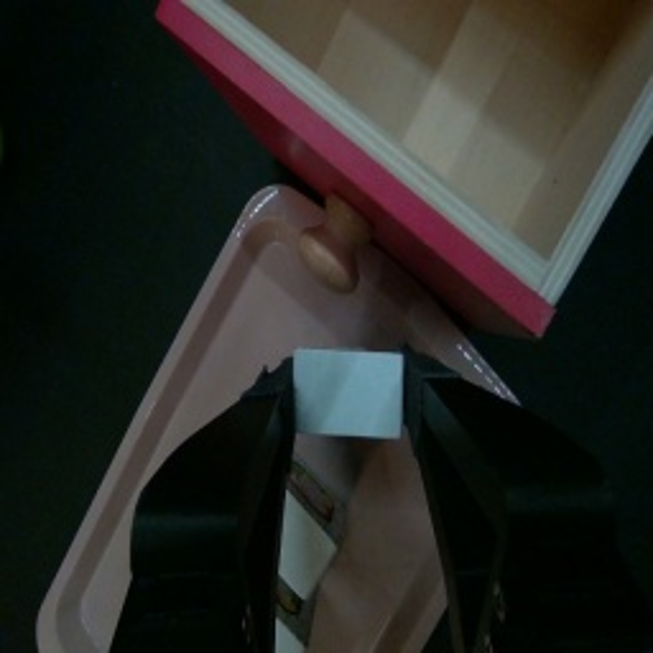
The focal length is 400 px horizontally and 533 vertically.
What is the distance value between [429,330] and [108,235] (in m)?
0.16

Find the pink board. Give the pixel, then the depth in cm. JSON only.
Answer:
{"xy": [276, 317], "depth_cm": 18.9}

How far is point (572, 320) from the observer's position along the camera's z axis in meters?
0.17

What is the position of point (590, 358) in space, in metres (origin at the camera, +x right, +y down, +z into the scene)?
(0.113, 0.010, 0.170)

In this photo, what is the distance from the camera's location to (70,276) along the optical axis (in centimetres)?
20.4

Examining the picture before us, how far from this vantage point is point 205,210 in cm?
19.1

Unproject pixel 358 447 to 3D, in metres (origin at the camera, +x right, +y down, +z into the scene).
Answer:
(0.015, 0.041, 0.184)

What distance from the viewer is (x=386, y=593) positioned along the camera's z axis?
0.596 ft

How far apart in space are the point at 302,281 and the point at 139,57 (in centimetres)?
12.0

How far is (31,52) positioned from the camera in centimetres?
21.0

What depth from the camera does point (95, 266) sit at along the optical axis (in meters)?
0.20

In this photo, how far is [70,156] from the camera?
205mm

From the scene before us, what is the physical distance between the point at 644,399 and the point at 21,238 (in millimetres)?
303

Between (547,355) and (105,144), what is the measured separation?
0.735ft

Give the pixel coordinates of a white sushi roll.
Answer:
(350, 399)

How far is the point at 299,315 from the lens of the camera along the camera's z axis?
0.615 ft
